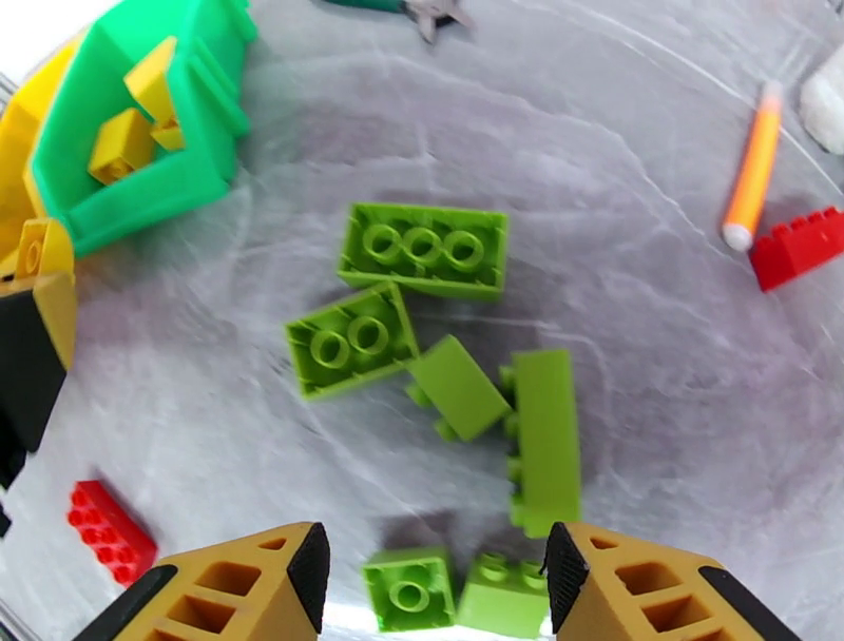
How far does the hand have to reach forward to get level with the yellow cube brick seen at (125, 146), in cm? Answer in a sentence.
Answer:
In the gripper's forward direction, the gap from the tips to the yellow cube brick seen at (125, 146) measures 16.2 cm.
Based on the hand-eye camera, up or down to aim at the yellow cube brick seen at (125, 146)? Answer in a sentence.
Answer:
For the fingers to point right at the yellow cube brick seen at (125, 146), the wrist-cam view says move up.
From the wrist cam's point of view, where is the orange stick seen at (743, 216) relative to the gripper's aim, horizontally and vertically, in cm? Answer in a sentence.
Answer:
To line the gripper up with the orange stick seen at (743, 216), it should move 14.1 cm to the right and 5.5 cm up.
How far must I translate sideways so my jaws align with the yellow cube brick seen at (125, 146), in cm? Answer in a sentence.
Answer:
The left/right gap between the gripper fingers and the yellow cube brick seen at (125, 146) measures 18.2 cm to the left.
